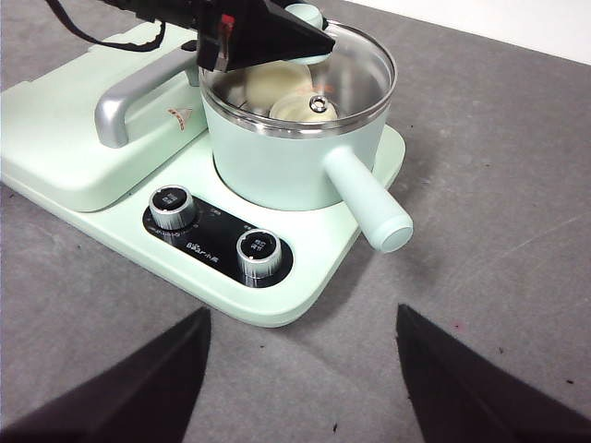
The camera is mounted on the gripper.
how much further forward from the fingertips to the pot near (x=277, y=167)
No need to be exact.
The remaining forward travel before the fingers are even with the pot near (x=277, y=167) is 206 millimeters.
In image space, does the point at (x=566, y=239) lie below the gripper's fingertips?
No.
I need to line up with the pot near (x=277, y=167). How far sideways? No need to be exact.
Laterally, the pot near (x=277, y=167) lies away from the gripper tips by 20 millimeters left.
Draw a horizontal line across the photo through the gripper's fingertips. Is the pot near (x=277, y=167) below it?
No.
